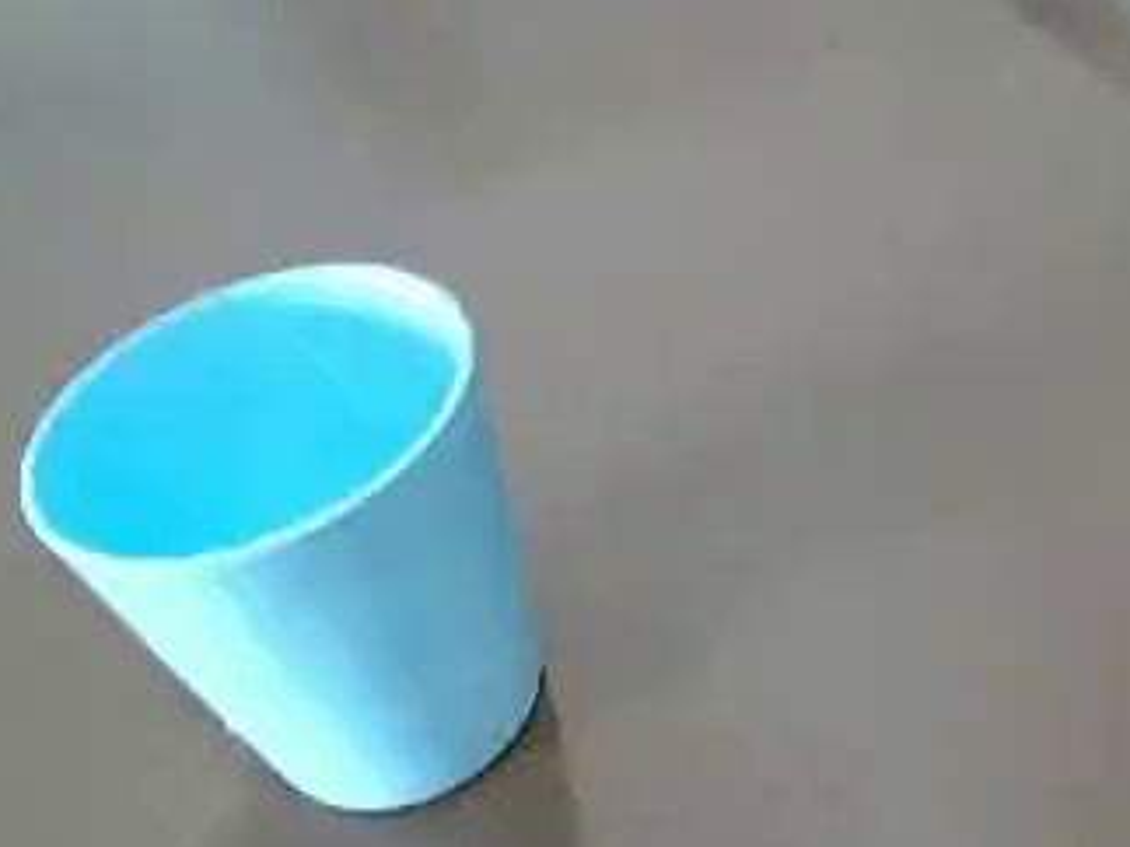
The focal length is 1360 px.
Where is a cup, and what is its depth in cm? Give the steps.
Pixel: (267, 477)
Endpoints: (149, 324), (533, 701)
Size in the image = √((533 - 149)² + (701 - 324)²) = 538 px
Actual size ≈ 10.0 cm
Distance = focal length × actual size / size in the image = 1360 × 10.0 / 538 = 25.3 cm
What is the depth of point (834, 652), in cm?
27.8
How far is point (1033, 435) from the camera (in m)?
0.31
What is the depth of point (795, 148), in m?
0.42
